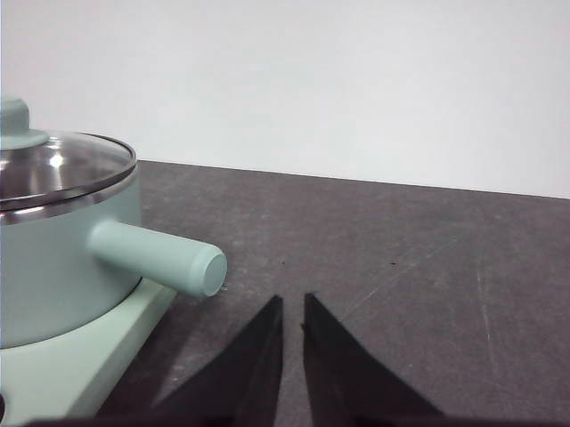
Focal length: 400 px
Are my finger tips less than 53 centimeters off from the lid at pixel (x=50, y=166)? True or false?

true

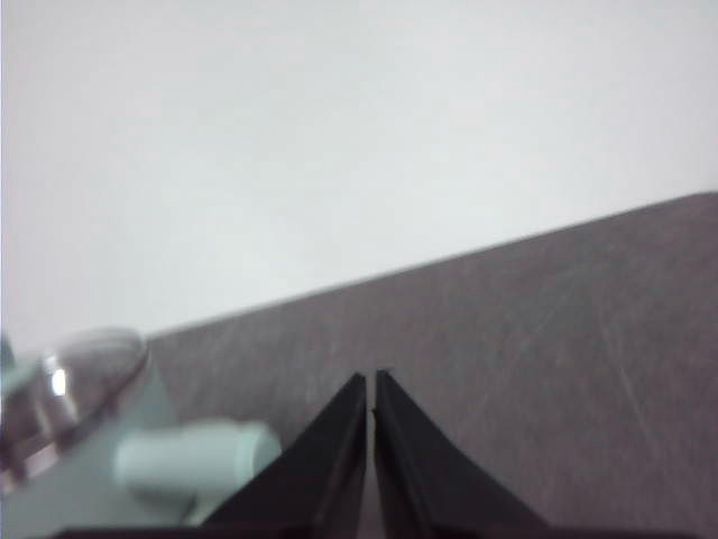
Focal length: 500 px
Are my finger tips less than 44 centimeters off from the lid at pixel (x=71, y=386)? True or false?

true

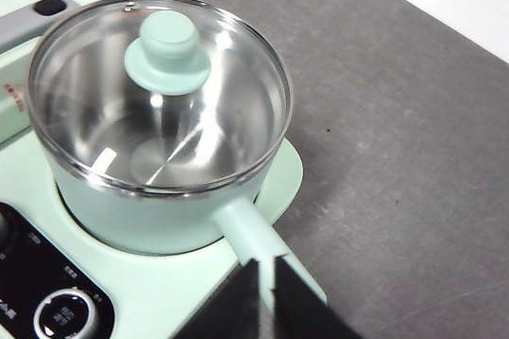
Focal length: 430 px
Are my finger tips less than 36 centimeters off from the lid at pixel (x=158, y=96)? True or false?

true

